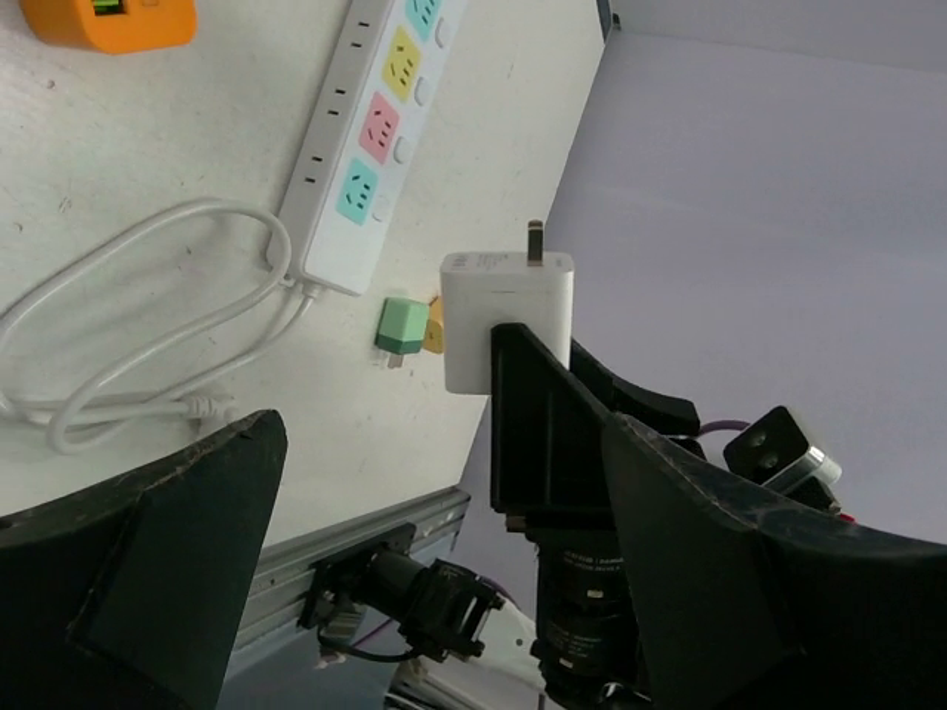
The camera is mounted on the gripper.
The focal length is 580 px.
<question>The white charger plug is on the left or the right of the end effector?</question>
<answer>Right.</answer>
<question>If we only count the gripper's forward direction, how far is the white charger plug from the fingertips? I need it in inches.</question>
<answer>3.4 inches.</answer>
